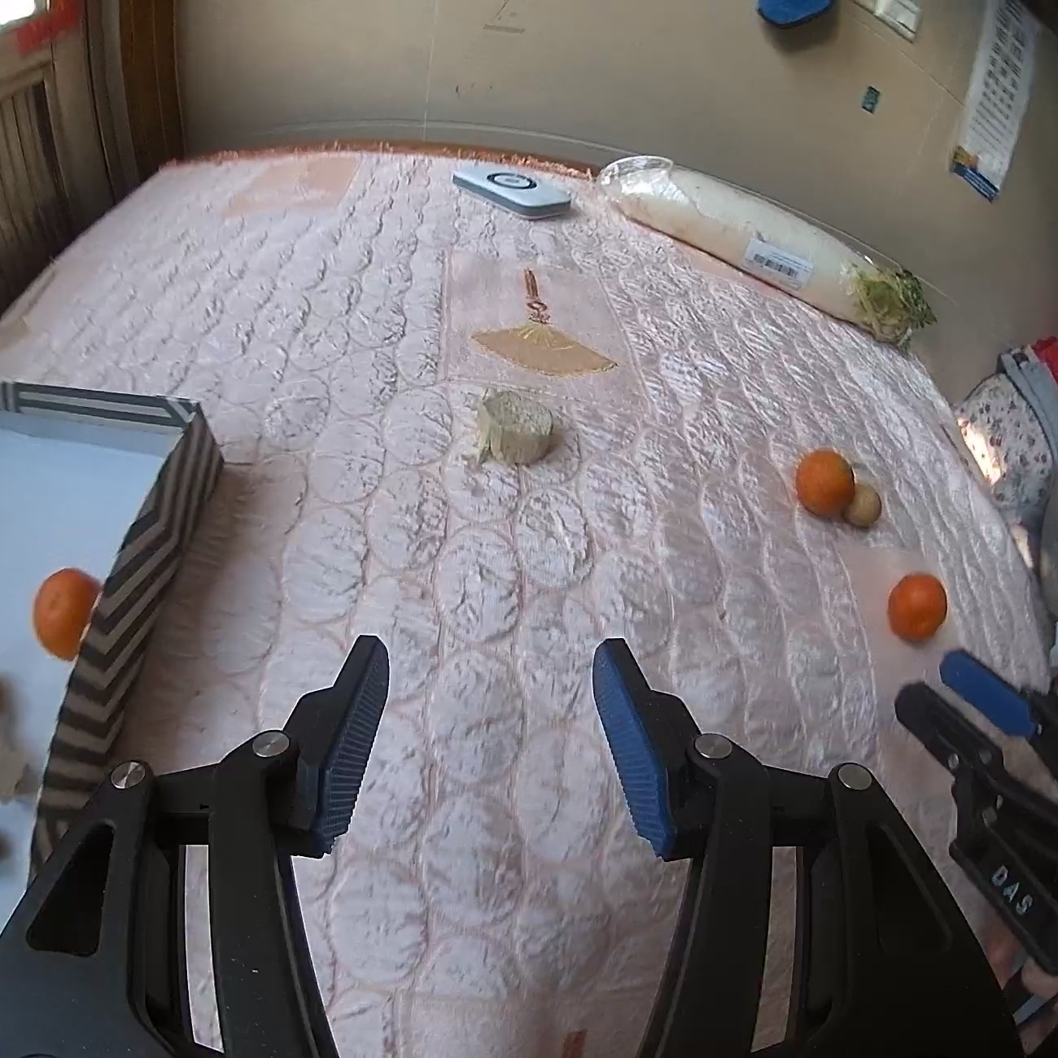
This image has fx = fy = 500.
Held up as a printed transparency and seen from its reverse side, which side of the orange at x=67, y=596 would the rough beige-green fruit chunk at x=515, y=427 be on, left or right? Left
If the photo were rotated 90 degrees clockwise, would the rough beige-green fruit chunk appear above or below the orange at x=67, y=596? Below
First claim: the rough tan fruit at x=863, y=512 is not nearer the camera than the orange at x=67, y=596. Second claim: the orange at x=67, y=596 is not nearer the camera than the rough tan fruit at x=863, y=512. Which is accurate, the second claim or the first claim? The first claim
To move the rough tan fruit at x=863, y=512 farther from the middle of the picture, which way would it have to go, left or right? Right
